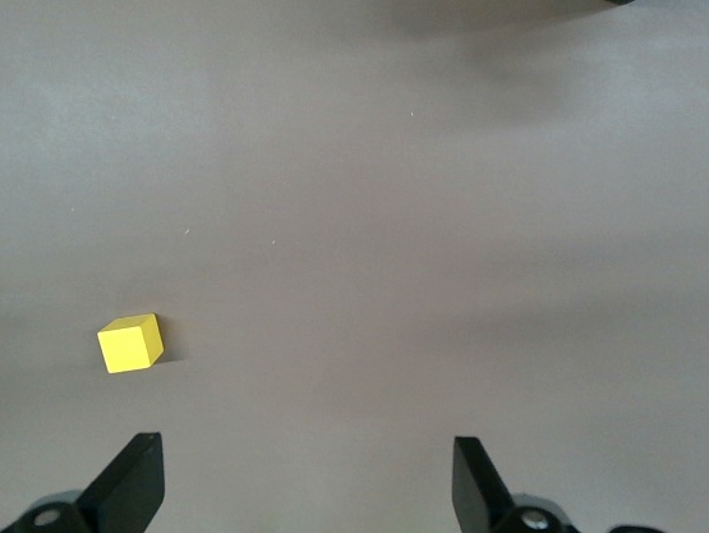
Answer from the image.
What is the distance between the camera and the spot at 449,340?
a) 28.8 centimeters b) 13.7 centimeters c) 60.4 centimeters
c) 60.4 centimeters

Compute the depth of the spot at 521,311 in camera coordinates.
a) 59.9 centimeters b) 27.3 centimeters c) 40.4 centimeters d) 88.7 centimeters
a) 59.9 centimeters

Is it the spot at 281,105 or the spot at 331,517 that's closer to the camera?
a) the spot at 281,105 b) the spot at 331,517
a) the spot at 281,105

